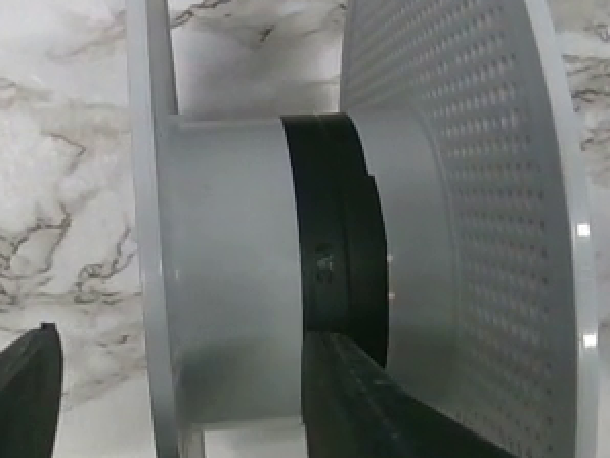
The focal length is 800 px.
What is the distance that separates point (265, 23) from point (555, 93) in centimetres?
20.3

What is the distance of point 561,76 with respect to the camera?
126mm

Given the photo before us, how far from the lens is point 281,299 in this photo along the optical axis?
17.4cm

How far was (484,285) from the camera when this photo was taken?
0.514 ft

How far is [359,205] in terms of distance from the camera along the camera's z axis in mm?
177

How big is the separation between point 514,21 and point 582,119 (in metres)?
0.21

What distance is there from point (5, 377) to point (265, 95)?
0.22 m

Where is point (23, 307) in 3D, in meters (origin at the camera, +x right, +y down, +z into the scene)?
(-0.110, 0.031, 0.303)

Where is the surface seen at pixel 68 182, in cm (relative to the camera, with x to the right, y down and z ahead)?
(-9.2, -1.8, 30.4)

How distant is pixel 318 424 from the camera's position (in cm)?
12.7

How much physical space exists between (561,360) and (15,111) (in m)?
0.24

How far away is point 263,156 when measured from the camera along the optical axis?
177 millimetres

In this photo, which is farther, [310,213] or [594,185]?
[594,185]

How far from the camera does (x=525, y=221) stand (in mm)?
137

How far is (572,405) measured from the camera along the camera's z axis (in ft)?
0.41

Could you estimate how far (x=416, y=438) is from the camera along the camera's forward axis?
0.09 m

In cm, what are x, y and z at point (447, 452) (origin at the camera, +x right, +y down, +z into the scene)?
(1.6, 2.5, 9.0)

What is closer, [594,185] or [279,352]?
[279,352]

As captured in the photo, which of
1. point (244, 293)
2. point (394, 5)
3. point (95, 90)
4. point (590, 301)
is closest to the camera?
point (590, 301)

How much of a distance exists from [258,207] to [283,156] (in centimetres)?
1.4

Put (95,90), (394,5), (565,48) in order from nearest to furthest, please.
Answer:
(394,5) < (95,90) < (565,48)

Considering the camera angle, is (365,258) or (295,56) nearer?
(365,258)
